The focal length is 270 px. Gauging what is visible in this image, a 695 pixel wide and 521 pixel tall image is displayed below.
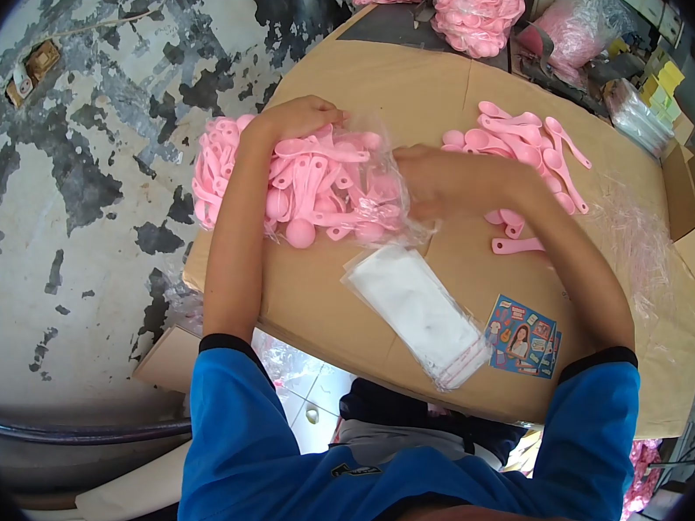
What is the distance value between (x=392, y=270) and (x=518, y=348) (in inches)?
7.14

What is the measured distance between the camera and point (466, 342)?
0.268 metres

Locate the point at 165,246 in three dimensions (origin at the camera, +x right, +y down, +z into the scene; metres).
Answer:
(-0.659, -0.048, 0.815)

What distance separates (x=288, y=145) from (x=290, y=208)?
3.06 inches

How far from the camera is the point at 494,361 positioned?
25.7 cm

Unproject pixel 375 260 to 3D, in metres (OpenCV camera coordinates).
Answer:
(0.033, 0.000, 0.319)

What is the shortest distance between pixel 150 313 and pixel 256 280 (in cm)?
84.9

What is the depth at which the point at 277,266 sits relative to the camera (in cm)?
33.7

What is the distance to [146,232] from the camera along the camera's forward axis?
2.313 feet

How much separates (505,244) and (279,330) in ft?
0.989

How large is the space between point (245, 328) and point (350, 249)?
15.7 cm

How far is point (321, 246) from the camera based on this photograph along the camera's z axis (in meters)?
0.336

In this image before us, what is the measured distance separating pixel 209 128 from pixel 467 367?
51.5 cm

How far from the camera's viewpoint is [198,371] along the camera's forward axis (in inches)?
9.07

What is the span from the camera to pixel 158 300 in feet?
2.771

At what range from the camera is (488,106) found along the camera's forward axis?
0.340 metres

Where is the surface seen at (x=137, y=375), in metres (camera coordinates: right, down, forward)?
(-0.872, 0.488, 0.788)

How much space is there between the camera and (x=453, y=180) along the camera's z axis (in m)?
0.211
